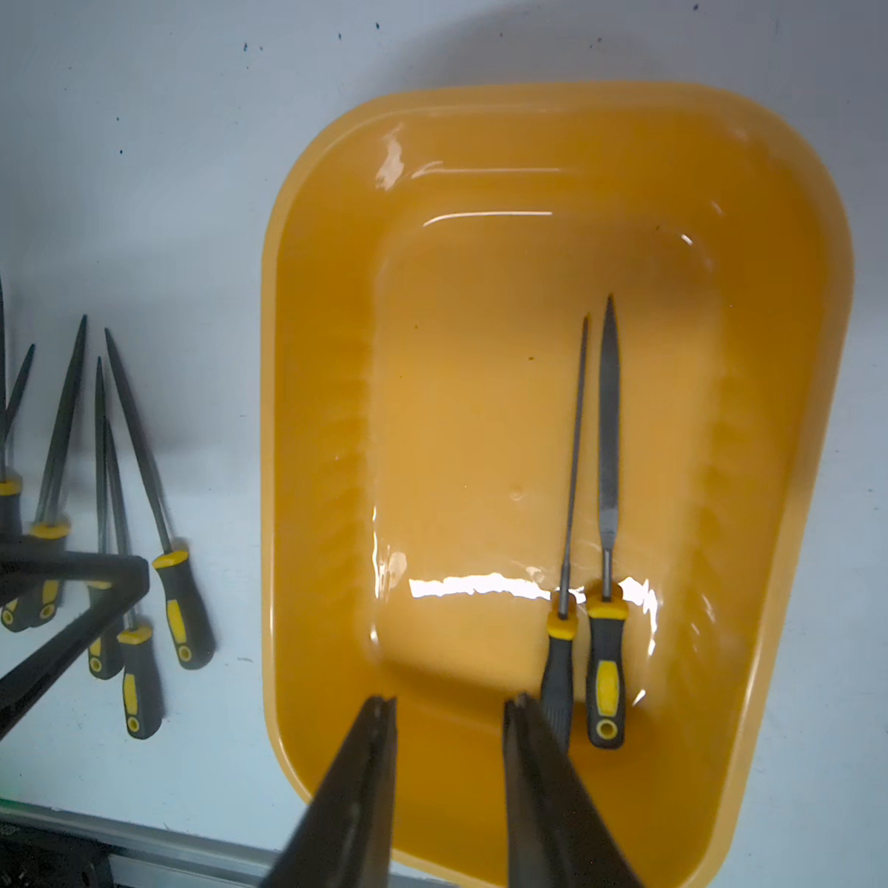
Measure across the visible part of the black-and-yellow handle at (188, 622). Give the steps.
Physical size ≈ 6.2 cm
Edge pixels: (169, 552), (201, 667)
Size in the image = √((201 - 169)² + (667 - 552)²) = 119 px
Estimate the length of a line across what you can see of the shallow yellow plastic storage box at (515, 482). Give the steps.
Physical size ≈ 17.4 cm
Edge pixels: (262, 479), (811, 486)
Size in the image = √((811 - 262)² + (486 - 479)²) = 549 px
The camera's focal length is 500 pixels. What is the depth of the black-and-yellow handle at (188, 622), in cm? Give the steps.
Depth = focal length · physical size / size in the image = 500 · 6.2 / 119 = 26.1 cm
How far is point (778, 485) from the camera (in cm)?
14.9
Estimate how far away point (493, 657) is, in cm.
23.4
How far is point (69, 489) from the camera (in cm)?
28.7
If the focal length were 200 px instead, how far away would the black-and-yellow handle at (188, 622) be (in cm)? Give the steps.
Depth = focal length · physical size / size in the image = 200 · 6.2 / 119 = 10.4 cm
